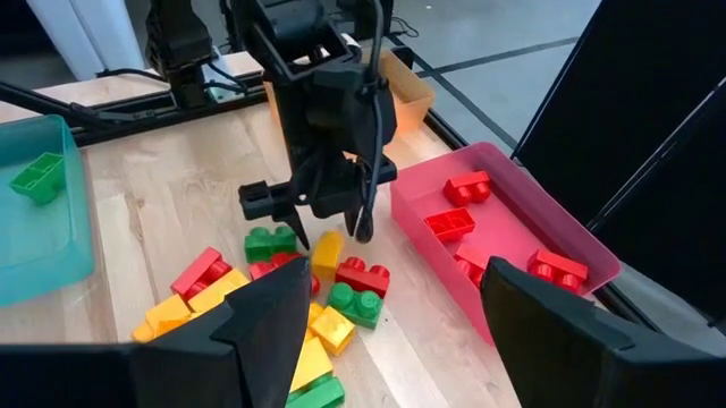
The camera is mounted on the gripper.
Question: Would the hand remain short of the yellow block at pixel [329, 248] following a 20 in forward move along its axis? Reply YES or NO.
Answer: NO

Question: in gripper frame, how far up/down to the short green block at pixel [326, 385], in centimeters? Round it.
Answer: 23 down

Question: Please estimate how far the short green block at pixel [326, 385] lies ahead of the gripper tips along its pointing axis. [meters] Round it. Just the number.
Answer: 0.17

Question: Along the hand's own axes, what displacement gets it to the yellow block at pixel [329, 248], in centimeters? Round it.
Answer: 5 left / 15 down / 31 forward

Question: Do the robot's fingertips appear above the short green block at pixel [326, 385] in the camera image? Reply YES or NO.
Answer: YES

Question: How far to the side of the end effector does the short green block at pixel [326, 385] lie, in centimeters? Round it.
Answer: 5 left

